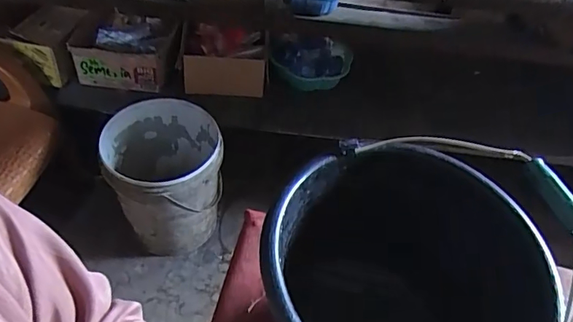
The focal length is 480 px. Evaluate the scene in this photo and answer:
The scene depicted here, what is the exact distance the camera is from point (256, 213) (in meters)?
0.720

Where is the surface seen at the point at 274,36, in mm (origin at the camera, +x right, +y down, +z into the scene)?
(-36, -370, 1415)

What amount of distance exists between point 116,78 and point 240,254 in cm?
88.1

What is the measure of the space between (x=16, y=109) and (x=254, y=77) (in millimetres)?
649

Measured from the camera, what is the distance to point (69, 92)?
1402 millimetres

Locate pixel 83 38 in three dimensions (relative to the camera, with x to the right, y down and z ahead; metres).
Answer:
(-0.554, -0.333, 1.304)

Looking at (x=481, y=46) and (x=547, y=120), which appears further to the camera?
(x=547, y=120)

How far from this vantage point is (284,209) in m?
0.461

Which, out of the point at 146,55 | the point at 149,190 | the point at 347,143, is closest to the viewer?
the point at 347,143

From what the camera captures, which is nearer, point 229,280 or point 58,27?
point 229,280

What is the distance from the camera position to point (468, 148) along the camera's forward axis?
50.7 centimetres

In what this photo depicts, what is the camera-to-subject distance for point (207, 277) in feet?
4.495

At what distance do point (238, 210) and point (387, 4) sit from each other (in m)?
1.187

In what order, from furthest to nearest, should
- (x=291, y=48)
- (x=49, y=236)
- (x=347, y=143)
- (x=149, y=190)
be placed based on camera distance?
(x=291, y=48)
(x=149, y=190)
(x=347, y=143)
(x=49, y=236)

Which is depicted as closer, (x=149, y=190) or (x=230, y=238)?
(x=149, y=190)

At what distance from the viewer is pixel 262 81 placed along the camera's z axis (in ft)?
4.707

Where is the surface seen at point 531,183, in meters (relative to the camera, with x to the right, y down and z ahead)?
(0.240, 0.022, 0.468)

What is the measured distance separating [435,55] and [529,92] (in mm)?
277

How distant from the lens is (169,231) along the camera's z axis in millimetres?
1299

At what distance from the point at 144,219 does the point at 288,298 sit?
96.7 centimetres

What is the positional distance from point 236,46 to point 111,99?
0.410 meters

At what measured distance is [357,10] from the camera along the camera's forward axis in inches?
83.47

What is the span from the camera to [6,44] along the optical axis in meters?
1.301
